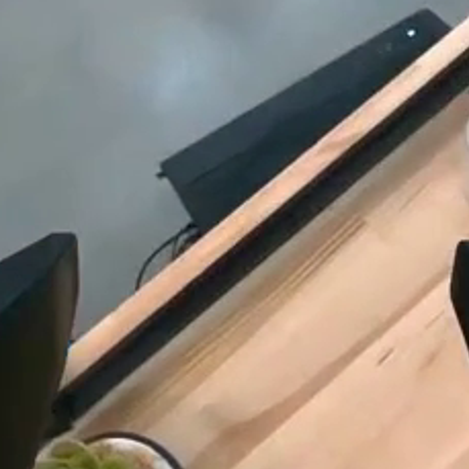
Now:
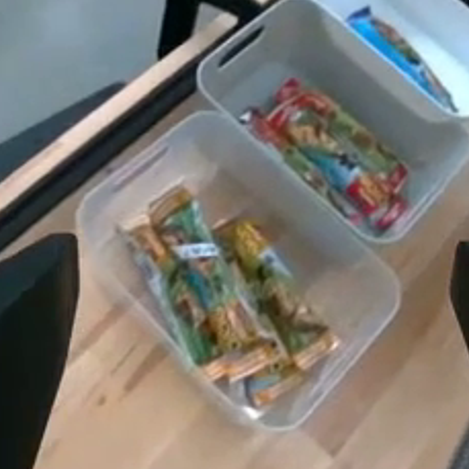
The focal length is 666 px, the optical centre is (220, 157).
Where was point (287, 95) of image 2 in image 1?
out of view
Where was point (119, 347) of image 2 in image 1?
out of view
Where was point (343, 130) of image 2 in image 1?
out of view
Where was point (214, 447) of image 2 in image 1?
out of view
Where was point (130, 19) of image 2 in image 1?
out of view
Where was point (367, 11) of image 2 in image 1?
out of view
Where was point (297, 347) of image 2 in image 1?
out of view
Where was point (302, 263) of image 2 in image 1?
out of view
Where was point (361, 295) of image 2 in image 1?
out of view
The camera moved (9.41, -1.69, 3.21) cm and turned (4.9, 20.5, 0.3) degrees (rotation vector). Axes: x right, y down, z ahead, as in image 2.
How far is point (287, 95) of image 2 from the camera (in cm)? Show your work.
In image 1: out of view, so can't triangulate
Depth by eye: about 58.1 cm
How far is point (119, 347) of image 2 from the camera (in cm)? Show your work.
In image 1: out of view, so can't triangulate
Depth by eye: about 48.0 cm
